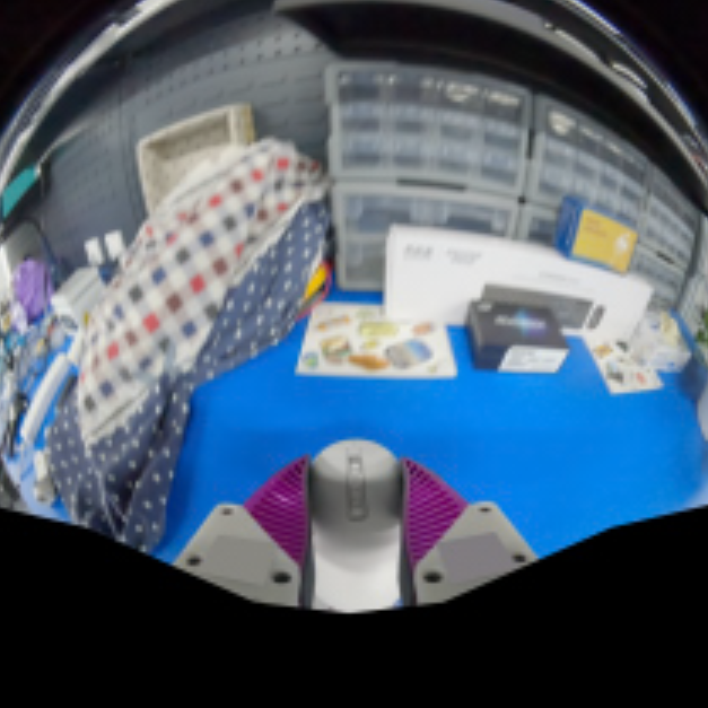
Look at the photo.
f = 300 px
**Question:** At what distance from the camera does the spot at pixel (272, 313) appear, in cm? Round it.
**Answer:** 38

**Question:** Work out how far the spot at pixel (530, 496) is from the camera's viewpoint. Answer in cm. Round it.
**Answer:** 25

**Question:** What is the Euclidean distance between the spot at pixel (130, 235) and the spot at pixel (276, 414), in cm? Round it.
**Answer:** 72

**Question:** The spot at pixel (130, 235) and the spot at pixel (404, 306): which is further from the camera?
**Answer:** spot at pixel (130, 235)

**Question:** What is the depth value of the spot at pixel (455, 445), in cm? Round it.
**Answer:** 30

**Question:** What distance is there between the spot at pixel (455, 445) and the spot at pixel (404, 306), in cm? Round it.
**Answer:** 22

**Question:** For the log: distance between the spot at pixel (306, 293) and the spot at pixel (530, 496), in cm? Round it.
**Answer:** 42

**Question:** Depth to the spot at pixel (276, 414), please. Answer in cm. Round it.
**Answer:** 34

